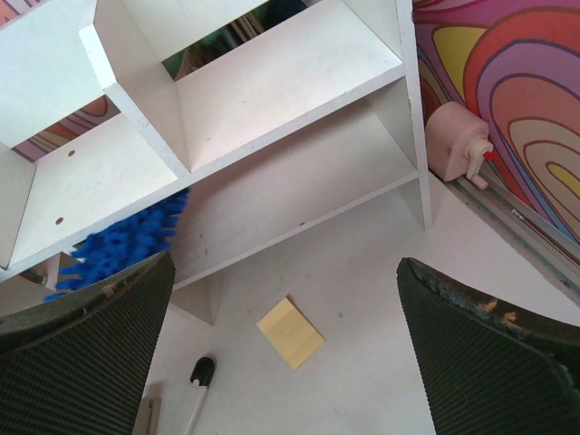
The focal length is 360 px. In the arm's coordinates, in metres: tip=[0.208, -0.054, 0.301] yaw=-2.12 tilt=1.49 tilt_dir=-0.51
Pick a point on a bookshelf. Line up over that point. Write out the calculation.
Bookshelf: pixel (294, 129)
Spot straight below the gripper: (391, 387)
Offset right in the picture: about -0.016 m
Offset up in the picture: about 0.147 m
Picture right, in the arm's axes = (cos(yaw), sin(yaw)) = (cos(-2.12), sin(-2.12)) = (-0.522, -0.853)
Picture up, in the arm's axes = (-sin(yaw), cos(yaw)) = (0.853, -0.522)
Move = offset right * picture right + offset up * picture up = -0.016 * (-0.522, -0.853) + 0.147 * (0.853, -0.522) = (0.134, -0.063) m
Goal = tip + move = (0.208, -0.054) + (0.134, -0.063) = (0.342, -0.117) m
Length of the move = sqrt(0.134^2 + (-0.063)^2) = 0.148 m
Lined up to begin with (within 0.02 m)? 0.148 >= 0.02, so no
